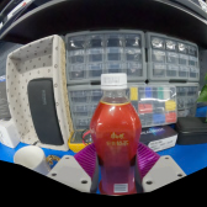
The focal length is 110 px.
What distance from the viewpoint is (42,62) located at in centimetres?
31.8

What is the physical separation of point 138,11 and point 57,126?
440 millimetres

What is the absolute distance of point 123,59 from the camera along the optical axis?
0.330m

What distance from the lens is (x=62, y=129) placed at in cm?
29.2

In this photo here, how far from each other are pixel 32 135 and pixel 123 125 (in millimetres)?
444

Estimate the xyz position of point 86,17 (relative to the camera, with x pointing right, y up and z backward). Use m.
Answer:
(-0.070, 0.298, -0.286)

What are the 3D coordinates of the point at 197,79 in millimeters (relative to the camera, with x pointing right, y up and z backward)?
(416, 103, -331)

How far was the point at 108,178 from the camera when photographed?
12.0 cm

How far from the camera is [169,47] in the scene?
0.306 meters

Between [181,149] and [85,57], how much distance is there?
0.433 metres

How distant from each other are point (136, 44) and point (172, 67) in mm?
165

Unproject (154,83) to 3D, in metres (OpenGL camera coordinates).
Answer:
(0.176, 0.070, -0.340)

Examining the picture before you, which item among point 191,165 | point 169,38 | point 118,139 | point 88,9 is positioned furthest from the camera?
point 169,38

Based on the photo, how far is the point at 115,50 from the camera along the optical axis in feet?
1.061

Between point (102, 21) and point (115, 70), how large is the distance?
8.33 inches

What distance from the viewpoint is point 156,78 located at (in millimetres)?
337

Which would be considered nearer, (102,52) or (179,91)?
(102,52)

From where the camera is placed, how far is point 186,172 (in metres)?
0.154

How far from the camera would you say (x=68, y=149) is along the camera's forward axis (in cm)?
31.6

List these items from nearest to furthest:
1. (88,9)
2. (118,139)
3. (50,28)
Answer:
1. (118,139)
2. (88,9)
3. (50,28)

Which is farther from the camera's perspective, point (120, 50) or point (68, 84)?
point (68, 84)

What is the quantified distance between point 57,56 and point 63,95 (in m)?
0.118

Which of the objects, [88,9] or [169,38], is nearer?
[88,9]
